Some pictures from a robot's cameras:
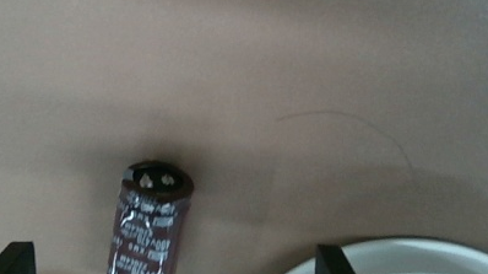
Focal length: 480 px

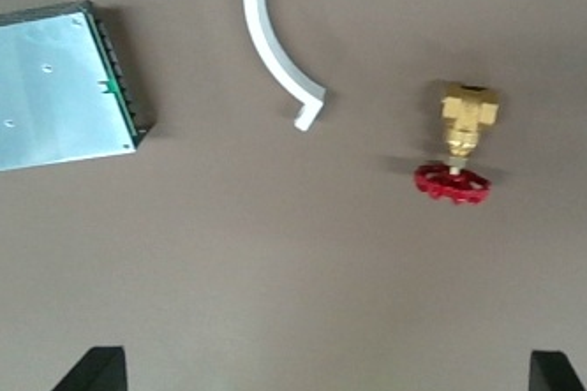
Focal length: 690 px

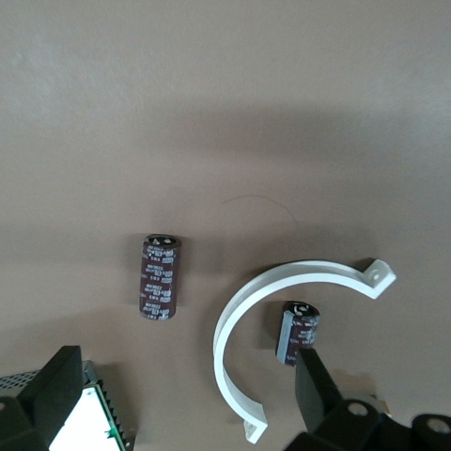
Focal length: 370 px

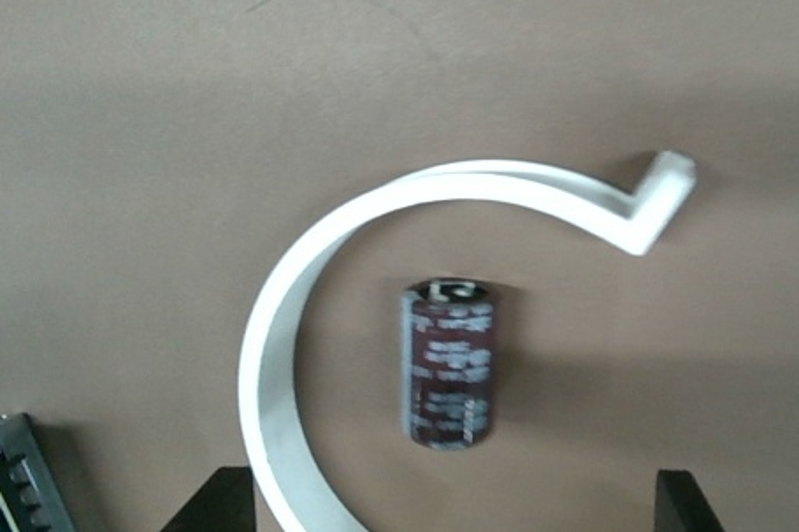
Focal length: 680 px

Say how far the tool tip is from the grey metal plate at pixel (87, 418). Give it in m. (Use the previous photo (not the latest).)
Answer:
0.185
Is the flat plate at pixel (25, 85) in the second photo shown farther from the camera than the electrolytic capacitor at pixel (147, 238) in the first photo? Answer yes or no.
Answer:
yes
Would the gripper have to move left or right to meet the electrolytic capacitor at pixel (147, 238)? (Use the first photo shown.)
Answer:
left
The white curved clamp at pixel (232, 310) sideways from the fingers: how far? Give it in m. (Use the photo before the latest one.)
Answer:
right by 0.027
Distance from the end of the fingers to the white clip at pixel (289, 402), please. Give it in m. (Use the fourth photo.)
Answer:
0.097
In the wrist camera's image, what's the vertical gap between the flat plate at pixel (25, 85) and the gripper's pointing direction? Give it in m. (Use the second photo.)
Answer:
up by 0.066
